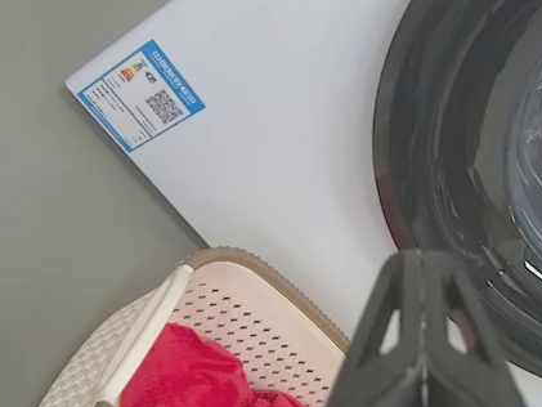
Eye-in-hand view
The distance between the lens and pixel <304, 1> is 46.3 cm.
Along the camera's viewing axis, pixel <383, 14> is 44.0 cm out.
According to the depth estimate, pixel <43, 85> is 63.2 cm from the camera.
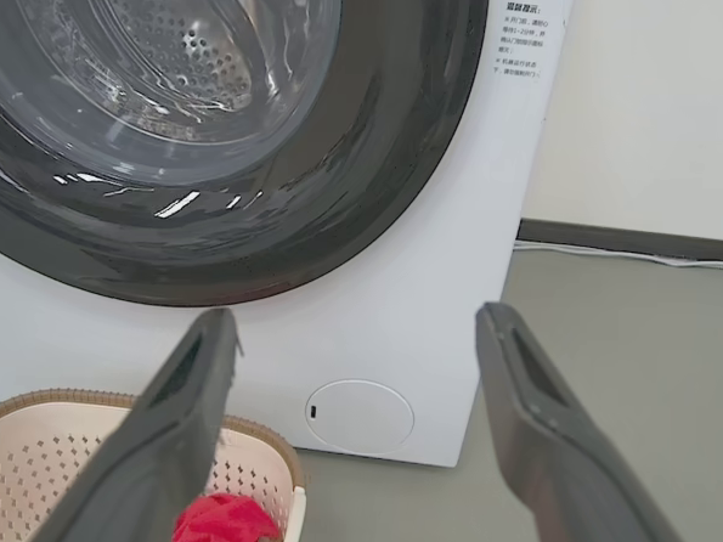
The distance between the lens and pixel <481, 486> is 64.2 cm.
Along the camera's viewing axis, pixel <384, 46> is 37.3 cm out.
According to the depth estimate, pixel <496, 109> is 40.7 cm from the camera.
